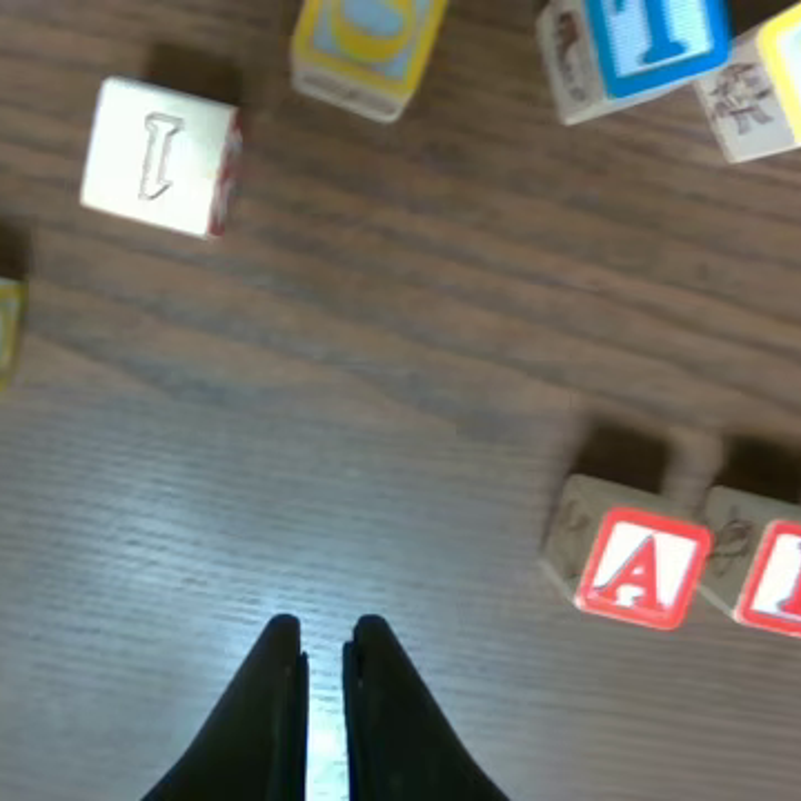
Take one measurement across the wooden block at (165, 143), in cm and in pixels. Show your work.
Real span ≈ 3.0 cm
Edge pixels: (147, 221), (179, 91)
Span in the image = √((179 − 147)² + (221 − 91)²) = 134 px
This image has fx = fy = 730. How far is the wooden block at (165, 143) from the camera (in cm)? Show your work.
Depth = focal length × real span ÷ span in the image = 730 × 3.0 ÷ 134 = 16.3 cm
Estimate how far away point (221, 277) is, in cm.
20.1
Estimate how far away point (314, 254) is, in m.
0.200
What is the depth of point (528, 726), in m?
0.228
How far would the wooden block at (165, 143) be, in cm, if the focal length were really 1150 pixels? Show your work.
Depth = focal length × real span ÷ span in the image = 1150 × 3.0 ÷ 134 = 25.7 cm
